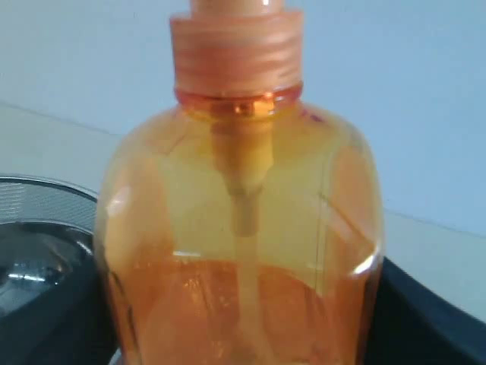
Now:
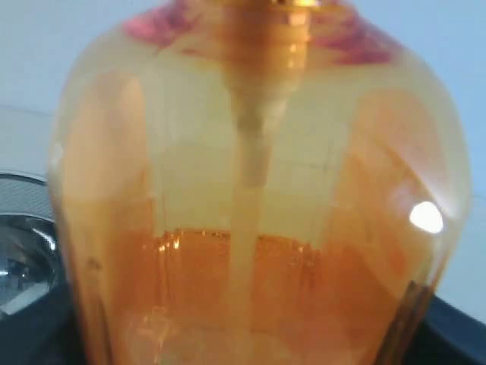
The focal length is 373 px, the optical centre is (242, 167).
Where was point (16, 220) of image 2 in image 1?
[55, 228]
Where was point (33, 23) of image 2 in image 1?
[80, 37]
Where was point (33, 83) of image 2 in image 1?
[72, 93]
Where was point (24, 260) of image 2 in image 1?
[61, 269]
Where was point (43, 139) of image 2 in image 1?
[77, 148]
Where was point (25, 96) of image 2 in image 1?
[63, 105]
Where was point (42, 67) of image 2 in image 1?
[84, 79]
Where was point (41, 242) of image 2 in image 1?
[78, 252]
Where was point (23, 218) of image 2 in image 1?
[62, 227]
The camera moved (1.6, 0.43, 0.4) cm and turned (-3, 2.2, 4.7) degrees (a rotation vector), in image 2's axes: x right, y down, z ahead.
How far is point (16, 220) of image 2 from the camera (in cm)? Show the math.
In image 1: (55, 228)
Lens distortion: small
Without the rotation = (55, 228) rotated by (3, -2.2, -4.7) degrees = (43, 225)
Parallax in x = 43 − 16 = 27 px
Pixels from centre = 43 − 242 = -199 px
Depth = (focal length × move right − pixels from centre × move ahead) / parallax = (373 × 1.6 − (-199) × 0.4) / 27 = (596.8 − (-79.6)) / 27 = 676.4 / 27 = 25.1 cm
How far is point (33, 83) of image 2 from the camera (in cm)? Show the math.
In image 1: (72, 93)
Lens distortion: small
Without the rotation = (72, 93) rotated by (3, -2.2, -4.7) degrees = (46, 86)
Parallax in x = 46 − 33 = 13 px
Pixels from centre = 46 − 242 = -196 px
Depth = (focal length × move right − pixels from centre × move ahead) / parallax = (373 × 1.6 − (-196) × 0.4) / 13 = (596.8 − (-78.4)) / 13 = 675.2 / 13 = 51.9 cm
